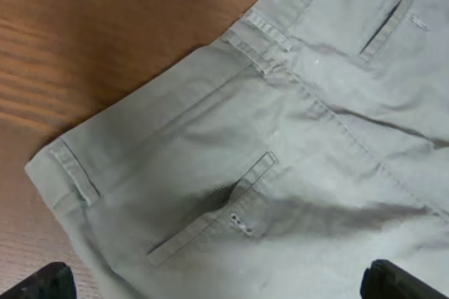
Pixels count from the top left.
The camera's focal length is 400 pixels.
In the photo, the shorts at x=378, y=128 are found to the right of the gripper.
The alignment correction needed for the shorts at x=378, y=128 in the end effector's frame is 15 centimetres right and 9 centimetres down.
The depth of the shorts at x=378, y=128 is 39 centimetres.
